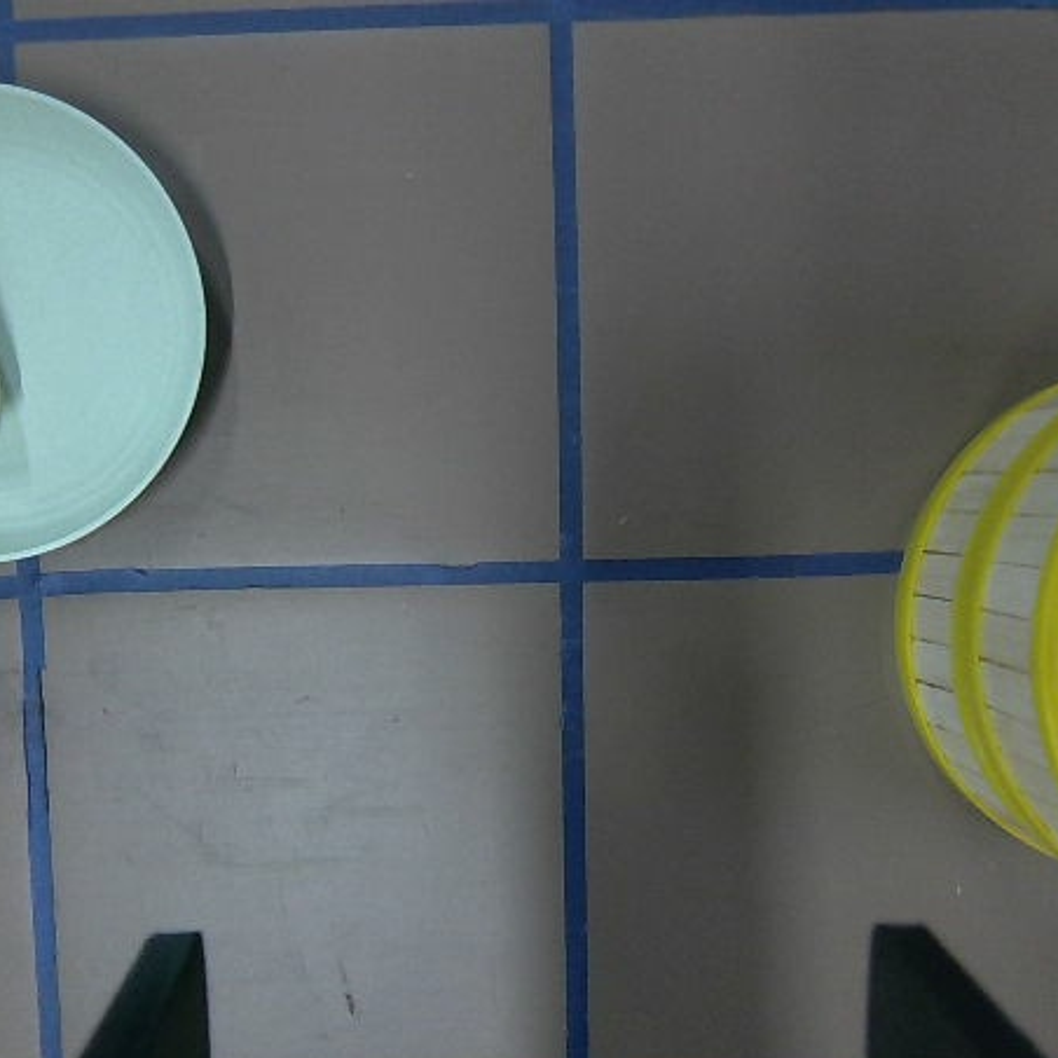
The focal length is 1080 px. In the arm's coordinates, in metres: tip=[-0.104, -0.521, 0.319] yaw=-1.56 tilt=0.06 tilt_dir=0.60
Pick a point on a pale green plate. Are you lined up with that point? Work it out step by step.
Pale green plate: at (57, 235)
Spot straight below the gripper: (500, 655)
Gap right in the image: about -0.191 m
Gap up in the image: about 0.186 m
Image right, in the arm's axes = (cos(yaw), sin(yaw)) = (cos(-1.56), sin(-1.56)) = (0.011, -1.000)
Image up, in the arm's axes = (-sin(yaw), cos(yaw)) = (1.000, 0.011)
Move = gap right * image right + gap up * image up = -0.191 * (0.011, -1.000) + 0.186 * (1.000, 0.011) = (0.184, 0.193) m
Target = tip + move = (-0.104, -0.521) + (0.184, 0.193) = (0.080, -0.328) m
Distance to move = sqrt(0.184^2 + 0.193^2) = 0.267 m
Lined up (within 0.02 m)? 0.267 >= 0.02, so no
